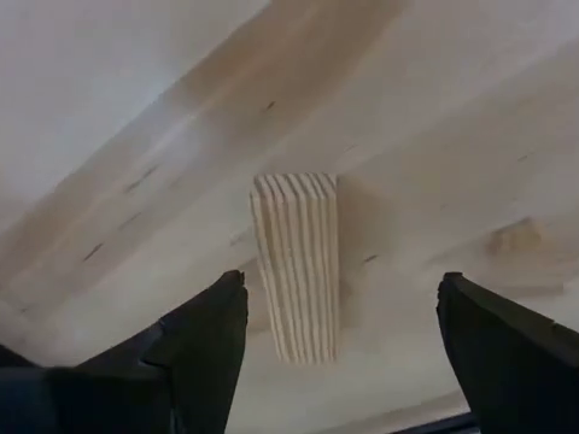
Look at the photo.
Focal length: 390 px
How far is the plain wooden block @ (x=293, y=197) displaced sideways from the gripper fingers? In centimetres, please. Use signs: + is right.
-1.4
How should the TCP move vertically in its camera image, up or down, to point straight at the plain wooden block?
up
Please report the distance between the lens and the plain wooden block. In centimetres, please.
10.5
